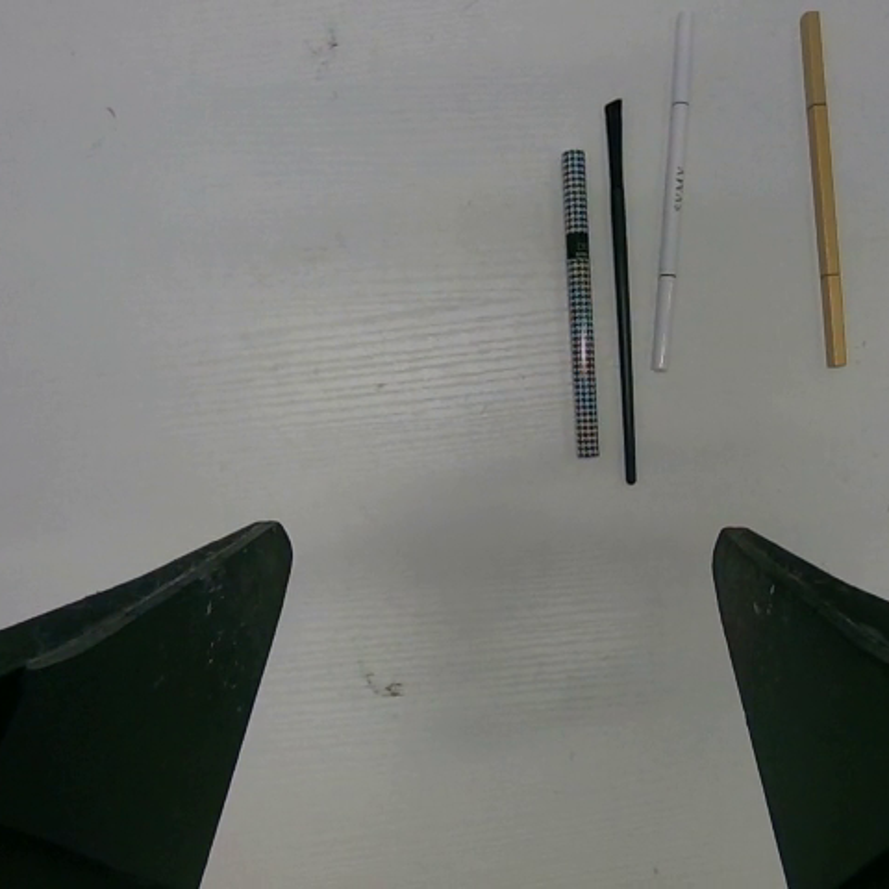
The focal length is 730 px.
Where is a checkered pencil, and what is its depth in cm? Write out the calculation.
Pixel: (575, 158)
Opposite edges: (572, 150), (587, 455)
Apparent size = sqrt((587 - 572)^2 + (455 - 150)^2) = 305 px
Real size ≈ 12.7 cm
Distance = focal length * real size / apparent size = 730 * 12.7 / 305 = 30.4 cm
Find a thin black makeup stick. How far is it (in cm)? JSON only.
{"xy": [615, 106], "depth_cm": 30.4}
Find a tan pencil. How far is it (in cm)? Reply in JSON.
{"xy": [813, 84], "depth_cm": 30.8}
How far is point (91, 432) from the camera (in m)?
0.30
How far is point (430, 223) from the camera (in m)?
0.30
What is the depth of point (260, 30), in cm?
29.6
